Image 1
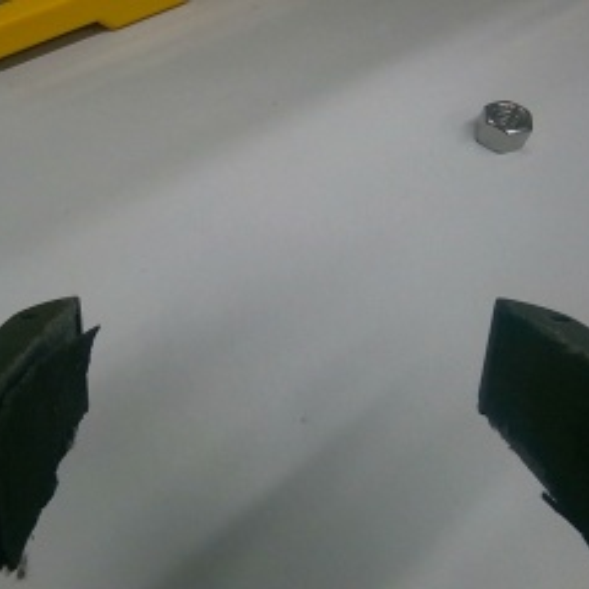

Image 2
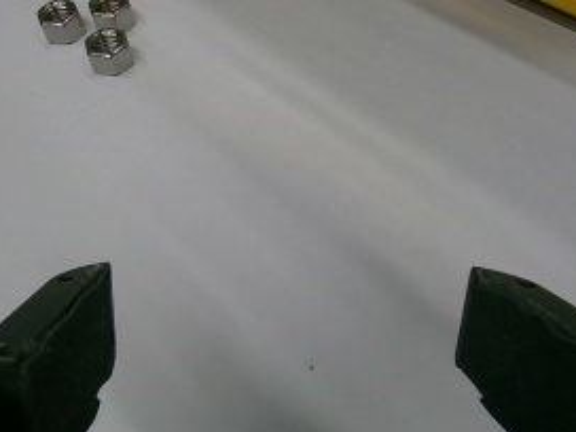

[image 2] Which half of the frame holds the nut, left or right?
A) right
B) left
B) left
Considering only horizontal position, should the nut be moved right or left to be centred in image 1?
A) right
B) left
B) left
